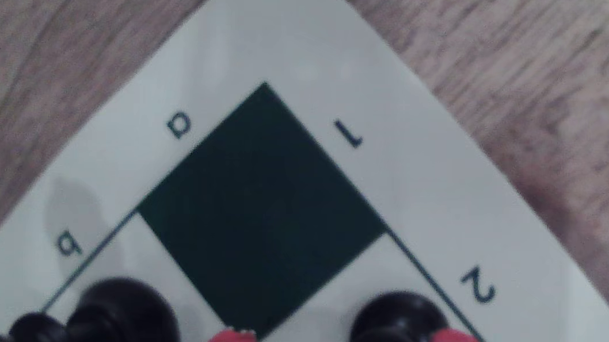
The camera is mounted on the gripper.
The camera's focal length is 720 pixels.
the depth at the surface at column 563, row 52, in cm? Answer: Approx. 12.5 centimetres
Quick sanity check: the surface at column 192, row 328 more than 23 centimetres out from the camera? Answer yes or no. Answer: No
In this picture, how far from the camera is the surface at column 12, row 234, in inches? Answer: Approx. 6.0 inches
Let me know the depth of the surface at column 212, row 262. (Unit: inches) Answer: Approx. 5.5 inches
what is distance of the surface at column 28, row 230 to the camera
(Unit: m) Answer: Approx. 0.150 metres
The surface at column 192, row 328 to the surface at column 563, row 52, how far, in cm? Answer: Approx. 9.0 centimetres
